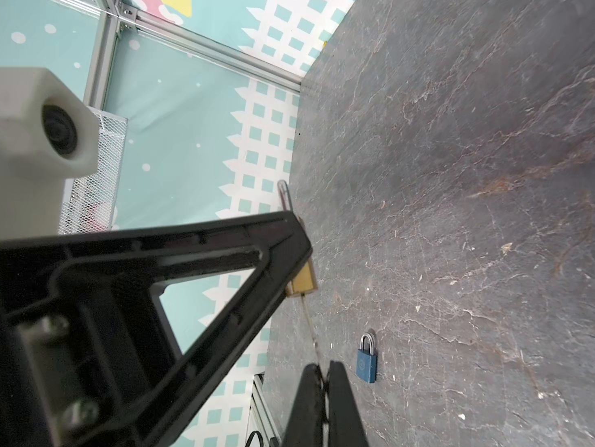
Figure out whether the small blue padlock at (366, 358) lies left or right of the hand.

right

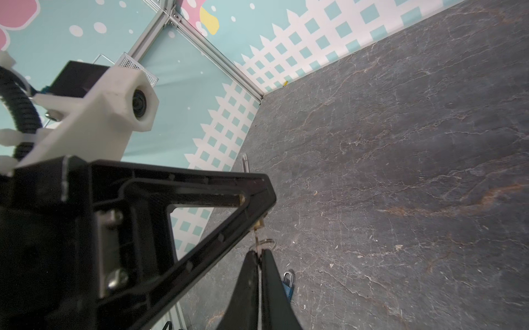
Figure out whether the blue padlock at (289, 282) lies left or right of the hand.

right

